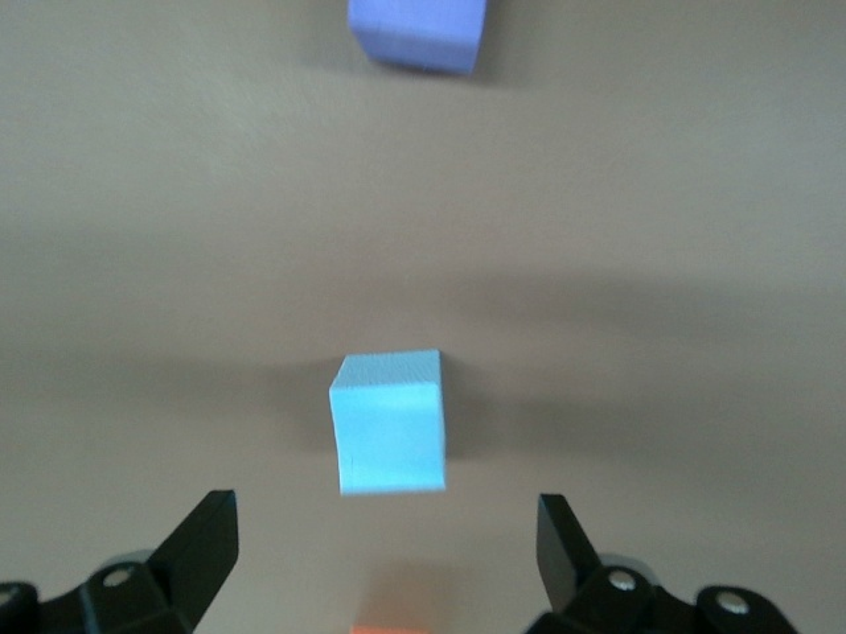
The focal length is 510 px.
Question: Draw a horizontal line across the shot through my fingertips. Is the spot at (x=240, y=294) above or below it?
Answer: above

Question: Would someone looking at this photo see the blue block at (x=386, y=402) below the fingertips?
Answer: no

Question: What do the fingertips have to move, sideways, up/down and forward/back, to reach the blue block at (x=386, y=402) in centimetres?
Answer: 1 to the left, 0 up, 11 forward

